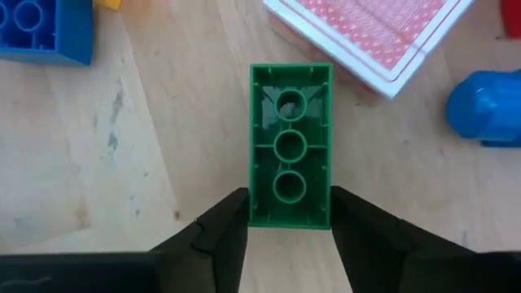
Operator: Is the red card at [370, 37] beyond where the jaws end up after a 3.3 cm advance along their pointing direction? (yes/no)
Robot: no
Operator: In image terms, is the red card at [370, 37] left of the end effector? (yes/no)
Robot: no
Operator: Relative to the gripper's current aim, how far over and up or down is the green block at [290, 146]? Answer in a sentence.
Robot: For a straight-on approach to the green block at [290, 146], shift the end effector 0.0 cm right and 2.2 cm up.
